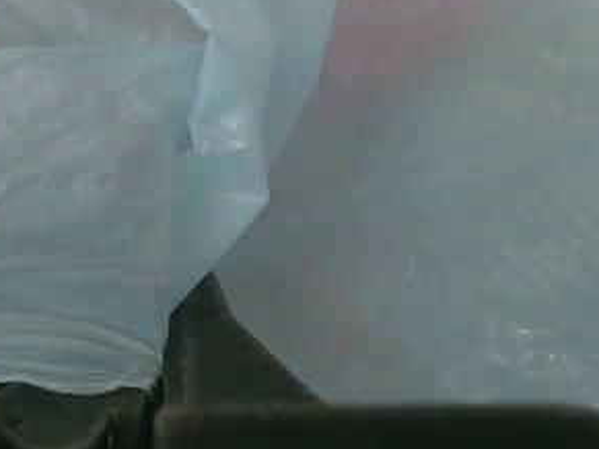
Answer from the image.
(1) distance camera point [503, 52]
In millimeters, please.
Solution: About 268 mm.
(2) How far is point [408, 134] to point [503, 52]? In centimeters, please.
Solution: approx 4.1 cm
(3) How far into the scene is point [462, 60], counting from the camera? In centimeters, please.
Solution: 26.9 cm.
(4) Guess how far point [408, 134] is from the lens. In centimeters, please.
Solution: I'd estimate 26.9 cm.
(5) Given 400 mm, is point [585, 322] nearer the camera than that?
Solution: yes
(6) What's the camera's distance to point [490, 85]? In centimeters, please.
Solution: I'd estimate 26.9 cm.
